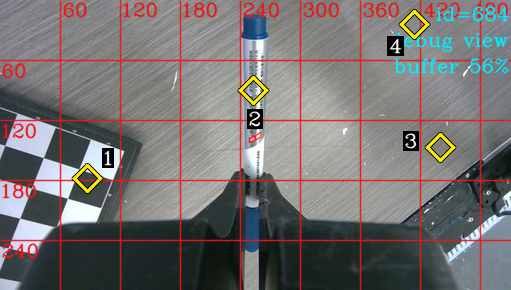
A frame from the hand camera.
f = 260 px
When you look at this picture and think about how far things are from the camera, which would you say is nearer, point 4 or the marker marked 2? the marker marked 2
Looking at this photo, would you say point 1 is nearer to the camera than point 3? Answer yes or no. yes
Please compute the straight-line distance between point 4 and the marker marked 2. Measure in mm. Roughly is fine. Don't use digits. three hundred eighty-four millimetres
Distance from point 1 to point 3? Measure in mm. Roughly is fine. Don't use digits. five hundred seven millimetres
